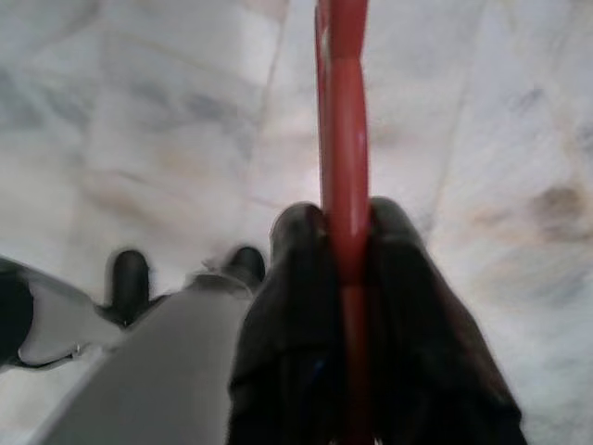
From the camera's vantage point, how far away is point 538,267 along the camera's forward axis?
2.129ft

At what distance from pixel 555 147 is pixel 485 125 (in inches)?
5.06

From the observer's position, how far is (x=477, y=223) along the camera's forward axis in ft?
2.11

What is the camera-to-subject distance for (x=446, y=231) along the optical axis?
0.64 m

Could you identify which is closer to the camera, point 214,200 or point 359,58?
point 359,58

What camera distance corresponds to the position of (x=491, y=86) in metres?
0.64

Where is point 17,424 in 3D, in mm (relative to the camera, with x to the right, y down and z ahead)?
(-470, 349, 633)

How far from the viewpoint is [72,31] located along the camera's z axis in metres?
0.63

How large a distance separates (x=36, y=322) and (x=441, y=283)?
38.0 centimetres

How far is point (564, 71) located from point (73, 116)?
83.3cm

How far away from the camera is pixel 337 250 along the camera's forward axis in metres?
0.07

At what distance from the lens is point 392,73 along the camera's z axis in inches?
24.86

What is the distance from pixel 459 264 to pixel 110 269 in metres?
0.59

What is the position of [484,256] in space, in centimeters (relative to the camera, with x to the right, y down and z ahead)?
(32.3, 6.8, 64.5)

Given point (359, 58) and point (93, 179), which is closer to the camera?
point (359, 58)

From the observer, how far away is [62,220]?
631 millimetres
